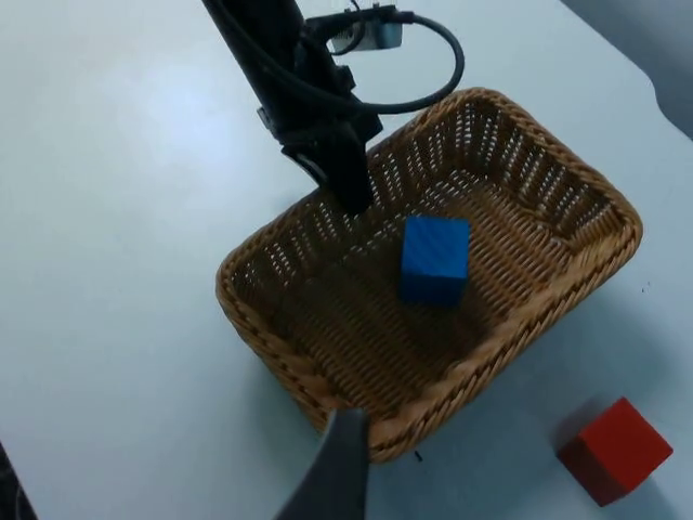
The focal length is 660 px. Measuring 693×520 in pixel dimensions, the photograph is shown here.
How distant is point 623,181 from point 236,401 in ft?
1.351

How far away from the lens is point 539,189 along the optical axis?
0.581 meters

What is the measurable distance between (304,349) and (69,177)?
270 millimetres

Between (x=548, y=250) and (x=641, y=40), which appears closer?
(x=548, y=250)

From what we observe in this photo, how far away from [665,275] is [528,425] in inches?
7.65

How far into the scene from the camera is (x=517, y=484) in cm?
49.3

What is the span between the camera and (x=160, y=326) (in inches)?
21.06

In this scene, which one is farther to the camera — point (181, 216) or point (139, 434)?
point (181, 216)

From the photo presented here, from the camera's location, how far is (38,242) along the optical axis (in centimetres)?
56.4

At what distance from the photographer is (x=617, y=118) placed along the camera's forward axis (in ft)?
2.185

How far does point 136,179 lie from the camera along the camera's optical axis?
599 millimetres

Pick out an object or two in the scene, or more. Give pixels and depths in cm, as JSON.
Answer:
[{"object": "blue cube", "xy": [435, 258], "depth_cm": 50.3}]

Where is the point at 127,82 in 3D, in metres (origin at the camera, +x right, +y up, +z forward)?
(-0.212, 0.191, 0.649)

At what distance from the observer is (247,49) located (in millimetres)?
397

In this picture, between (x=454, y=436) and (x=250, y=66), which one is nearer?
(x=250, y=66)

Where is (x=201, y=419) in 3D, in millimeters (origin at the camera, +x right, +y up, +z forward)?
(-108, -107, 502)

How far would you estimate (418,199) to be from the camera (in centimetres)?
59.9

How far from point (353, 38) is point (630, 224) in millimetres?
263
